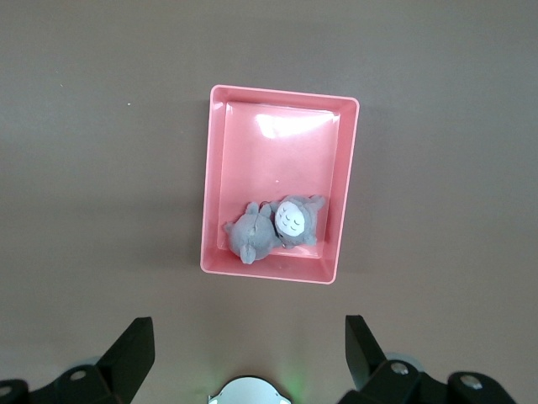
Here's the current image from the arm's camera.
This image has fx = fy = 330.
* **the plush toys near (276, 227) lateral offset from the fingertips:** right by 2.6 centimeters
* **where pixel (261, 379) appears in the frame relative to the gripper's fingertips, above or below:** below
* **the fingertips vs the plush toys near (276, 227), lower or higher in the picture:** lower
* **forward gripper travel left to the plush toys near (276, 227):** 44.4 centimeters
